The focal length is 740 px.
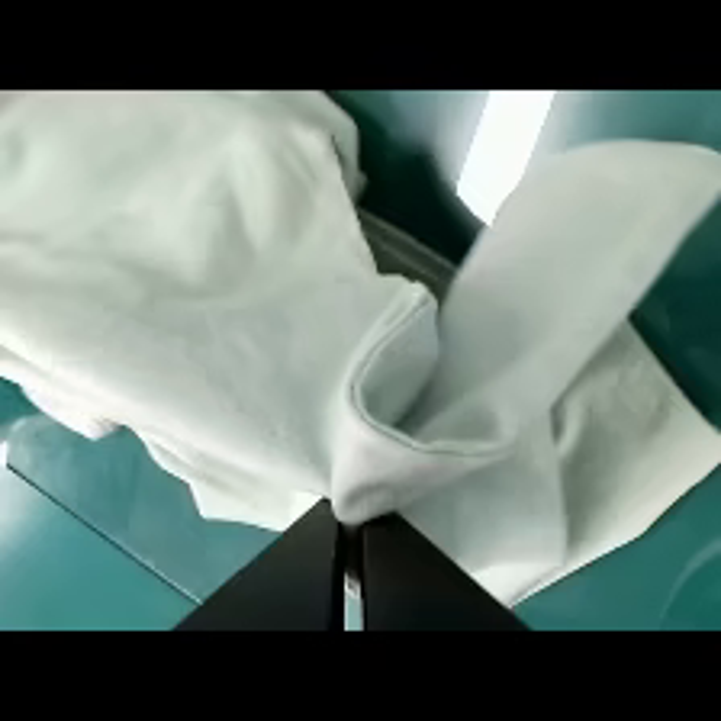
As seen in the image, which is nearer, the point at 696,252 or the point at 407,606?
the point at 407,606

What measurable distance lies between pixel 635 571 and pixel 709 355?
0.333 feet

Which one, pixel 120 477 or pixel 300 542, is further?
pixel 120 477

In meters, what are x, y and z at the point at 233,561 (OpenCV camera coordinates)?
(-0.047, 0.096, 0.438)

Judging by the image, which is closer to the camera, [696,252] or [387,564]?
[387,564]

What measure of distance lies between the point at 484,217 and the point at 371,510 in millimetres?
191

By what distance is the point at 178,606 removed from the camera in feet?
1.563

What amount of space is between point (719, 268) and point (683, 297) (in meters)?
0.015

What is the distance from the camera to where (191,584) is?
463 millimetres

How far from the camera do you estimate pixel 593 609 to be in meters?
0.338

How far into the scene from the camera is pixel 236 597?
113 millimetres

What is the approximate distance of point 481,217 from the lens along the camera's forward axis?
30.2 cm

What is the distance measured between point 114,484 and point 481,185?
29.7 centimetres

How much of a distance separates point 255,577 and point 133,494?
0.362 metres

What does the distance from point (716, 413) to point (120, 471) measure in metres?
0.333

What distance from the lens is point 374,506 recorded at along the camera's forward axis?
0.148 metres

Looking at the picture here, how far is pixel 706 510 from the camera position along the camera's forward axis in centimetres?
30.0

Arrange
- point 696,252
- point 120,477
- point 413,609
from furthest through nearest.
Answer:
1. point 120,477
2. point 696,252
3. point 413,609

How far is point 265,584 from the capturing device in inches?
4.62

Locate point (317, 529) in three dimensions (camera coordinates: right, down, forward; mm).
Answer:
(1, 25, 140)

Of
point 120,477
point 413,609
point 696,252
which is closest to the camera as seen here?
point 413,609

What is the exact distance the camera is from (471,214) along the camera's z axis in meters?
0.304

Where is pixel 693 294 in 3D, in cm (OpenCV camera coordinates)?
(14.1, -3.9, 27.4)
